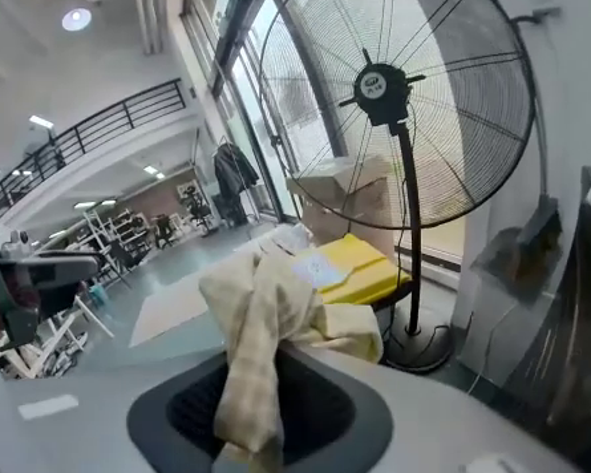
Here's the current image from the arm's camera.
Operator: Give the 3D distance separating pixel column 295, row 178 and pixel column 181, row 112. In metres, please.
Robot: 3.99 m
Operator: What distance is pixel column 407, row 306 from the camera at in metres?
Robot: 1.10 m
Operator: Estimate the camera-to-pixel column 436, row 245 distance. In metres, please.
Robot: 1.22 m
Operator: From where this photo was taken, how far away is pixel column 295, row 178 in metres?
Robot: 1.24 m
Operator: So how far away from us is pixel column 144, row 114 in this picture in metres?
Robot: 3.18 m
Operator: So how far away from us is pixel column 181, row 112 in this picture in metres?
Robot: 3.48 m
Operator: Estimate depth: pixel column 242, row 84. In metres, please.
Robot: 2.14 m
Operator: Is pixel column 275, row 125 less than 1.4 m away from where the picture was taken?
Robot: no
